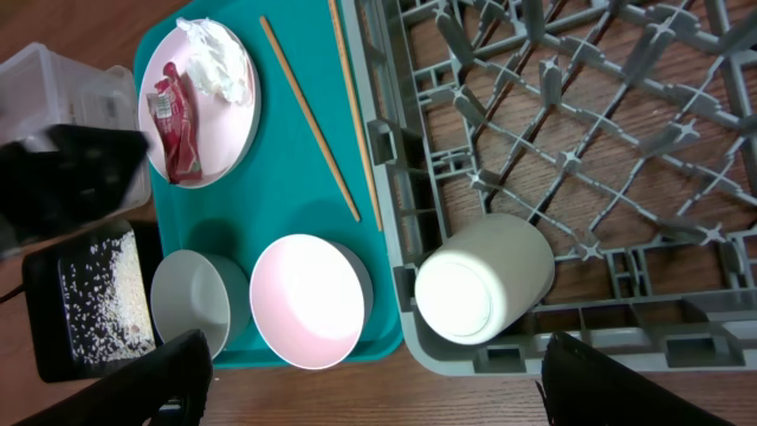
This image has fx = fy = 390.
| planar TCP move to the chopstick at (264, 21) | 0.12 m left / 0.09 m up |
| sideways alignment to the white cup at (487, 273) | 0.06 m right |
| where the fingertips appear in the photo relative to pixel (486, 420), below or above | above |
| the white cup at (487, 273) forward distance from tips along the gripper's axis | 0.10 m |
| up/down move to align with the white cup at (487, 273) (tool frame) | 0.04 m down |
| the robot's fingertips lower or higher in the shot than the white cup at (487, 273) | lower |
